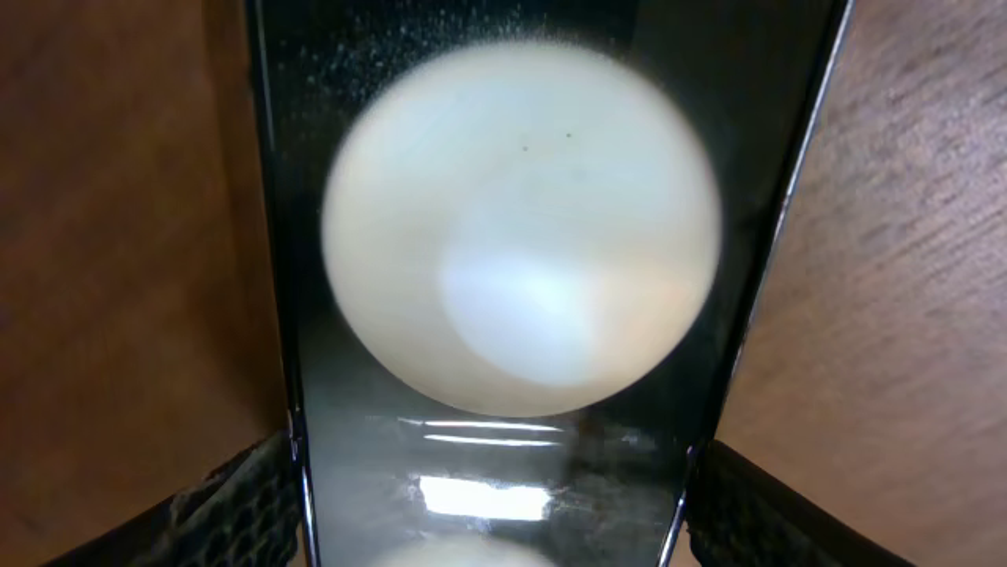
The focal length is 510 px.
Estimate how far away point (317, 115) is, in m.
0.06
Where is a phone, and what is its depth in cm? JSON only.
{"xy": [571, 495], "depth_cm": 8.9}
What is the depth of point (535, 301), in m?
0.07
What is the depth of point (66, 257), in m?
0.08
